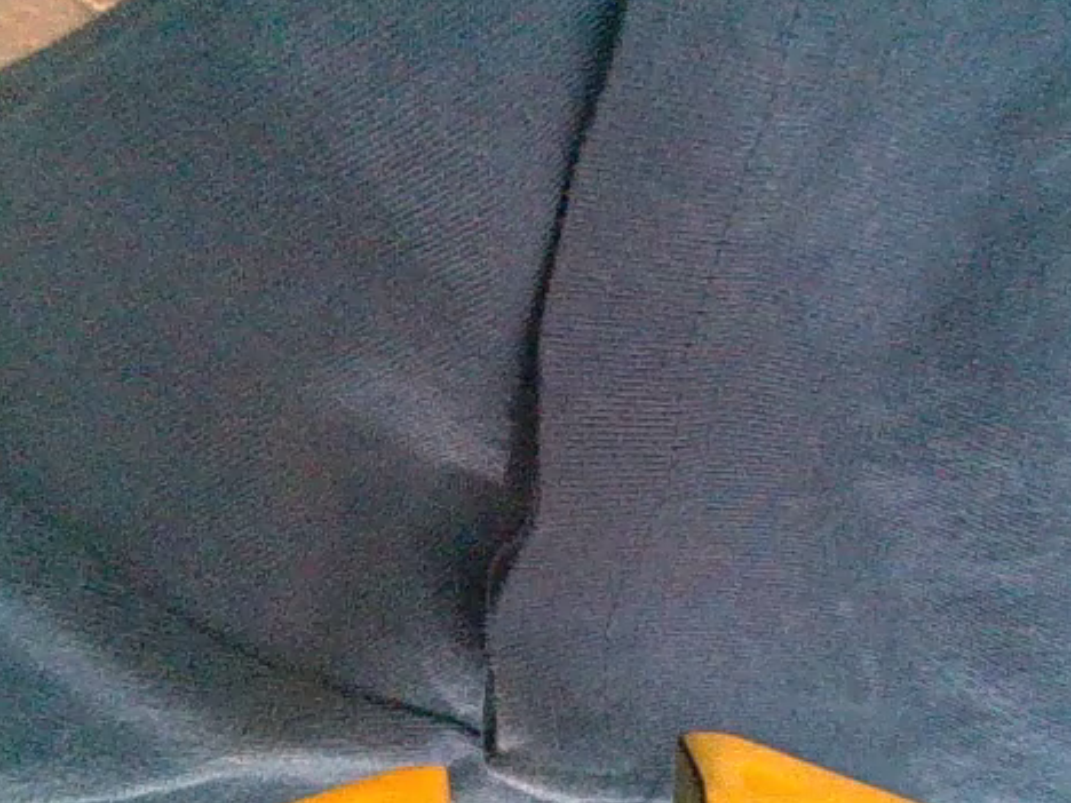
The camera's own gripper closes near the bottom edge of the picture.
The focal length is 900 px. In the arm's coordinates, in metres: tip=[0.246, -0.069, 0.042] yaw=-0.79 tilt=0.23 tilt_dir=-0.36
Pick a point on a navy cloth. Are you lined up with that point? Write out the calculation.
Navy cloth: at (522, 346)
Going straight down, the gripper lands at: (512, 620)
Error right in the picture ~ 0.003 m
Error up in the picture ~ 0.040 m
Picture right, in the arm's axes = (cos(yaw), sin(yaw)) = (cos(-0.79), sin(-0.79)) = (0.704, -0.710)
Picture up, in the arm's axes = (-sin(yaw), cos(yaw)) = (0.710, 0.704)
Move = error right * picture right + error up * picture up = 0.003 * (0.704, -0.710) + 0.040 * (0.710, 0.704) = (0.031, 0.026) m
Target = tip + move = (0.246, -0.069) + (0.031, 0.026) = (0.277, -0.043) m
Distance to move = sqrt(0.031**2 + 0.026**2) = 0.040 m
Lined up (within 0.02 m)? 0.040 >= 0.02, so no
